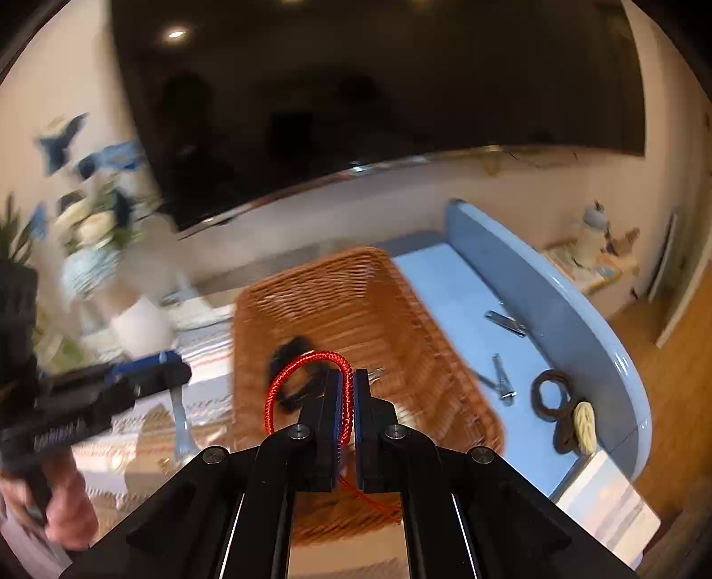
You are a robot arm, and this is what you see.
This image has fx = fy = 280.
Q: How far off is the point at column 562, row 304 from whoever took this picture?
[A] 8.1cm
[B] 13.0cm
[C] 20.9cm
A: C
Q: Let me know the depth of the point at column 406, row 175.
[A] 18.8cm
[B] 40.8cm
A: B
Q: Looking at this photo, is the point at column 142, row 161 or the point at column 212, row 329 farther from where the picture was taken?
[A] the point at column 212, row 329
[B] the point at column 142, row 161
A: A
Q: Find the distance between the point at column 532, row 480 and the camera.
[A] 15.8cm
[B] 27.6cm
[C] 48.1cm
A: A
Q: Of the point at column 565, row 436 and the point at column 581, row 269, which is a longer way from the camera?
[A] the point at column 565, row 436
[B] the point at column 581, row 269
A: B
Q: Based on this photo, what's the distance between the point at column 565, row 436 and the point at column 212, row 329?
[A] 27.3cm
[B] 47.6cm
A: B
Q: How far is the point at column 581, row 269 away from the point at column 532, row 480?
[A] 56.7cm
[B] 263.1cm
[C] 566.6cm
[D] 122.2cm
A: A
